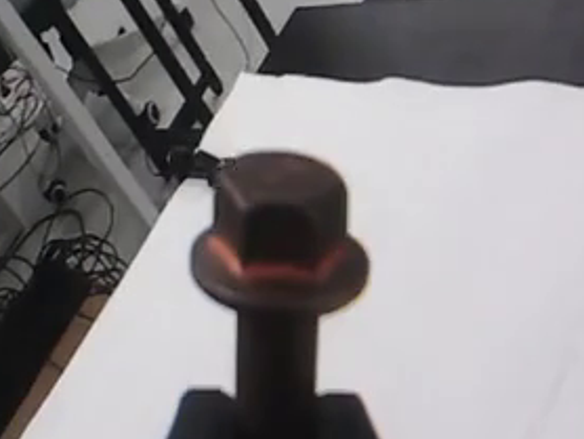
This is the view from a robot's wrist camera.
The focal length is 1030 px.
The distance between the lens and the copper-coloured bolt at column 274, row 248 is 10 centimeters.
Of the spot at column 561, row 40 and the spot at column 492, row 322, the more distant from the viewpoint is the spot at column 561, row 40.
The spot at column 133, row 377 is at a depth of 58 centimeters.
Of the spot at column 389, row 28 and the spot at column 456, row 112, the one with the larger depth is the spot at column 389, row 28.
